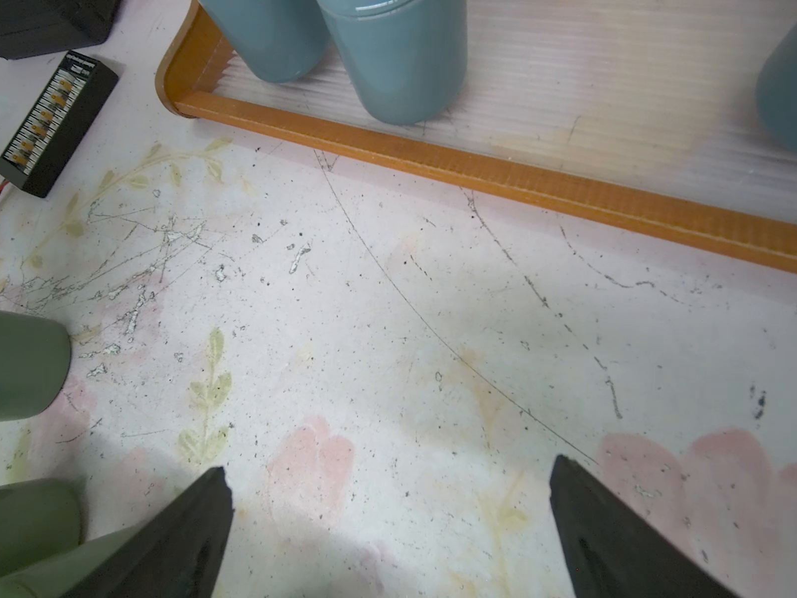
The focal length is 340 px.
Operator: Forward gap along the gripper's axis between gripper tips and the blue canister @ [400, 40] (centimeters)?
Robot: 13.4
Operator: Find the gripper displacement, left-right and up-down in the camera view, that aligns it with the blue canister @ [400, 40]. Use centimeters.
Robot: right by 0.5, then up by 11.7
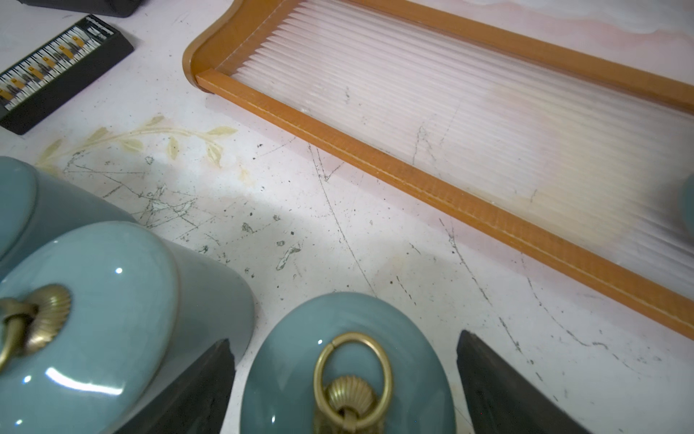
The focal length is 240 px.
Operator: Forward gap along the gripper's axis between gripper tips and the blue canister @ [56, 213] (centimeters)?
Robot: 5.5
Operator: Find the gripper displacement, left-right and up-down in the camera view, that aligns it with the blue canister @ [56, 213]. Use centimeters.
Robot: left by 15.8, then up by 2.8
